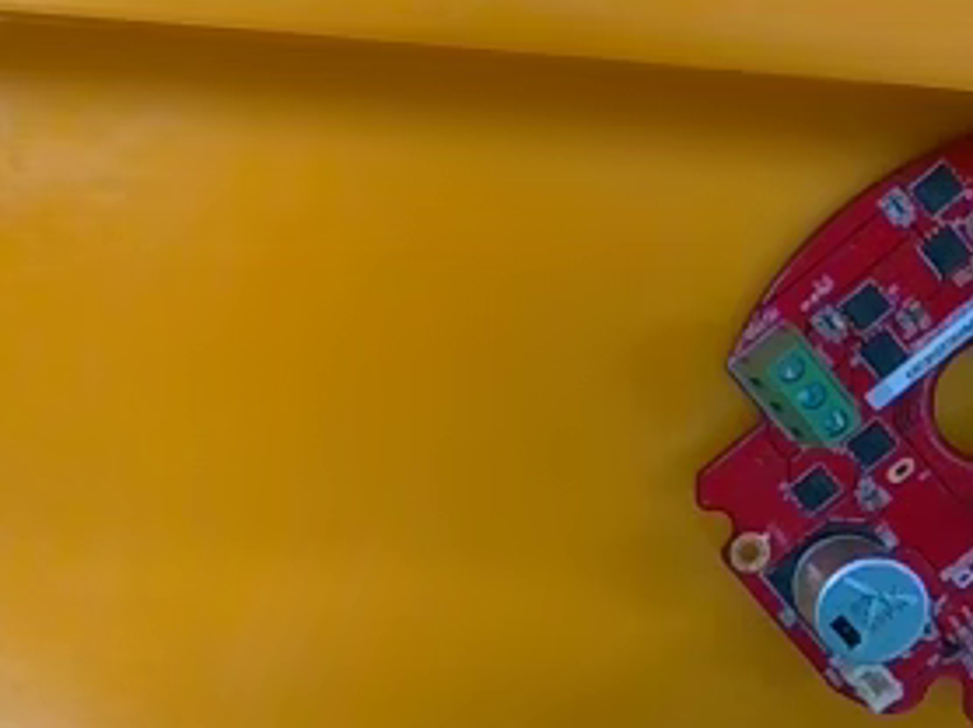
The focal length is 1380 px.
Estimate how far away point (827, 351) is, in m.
0.204
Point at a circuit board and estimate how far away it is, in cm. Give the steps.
Location: (848, 505)
Opposite edges: (943, 152), (943, 677)
Size in the image = 677 − 152 = 525 px
Physical size ≈ 8.0 cm
Depth = focal length × physical size / size in the image = 1380 × 8.0 / 525 = 21.0 cm
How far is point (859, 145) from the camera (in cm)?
19.8
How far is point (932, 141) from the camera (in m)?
0.198
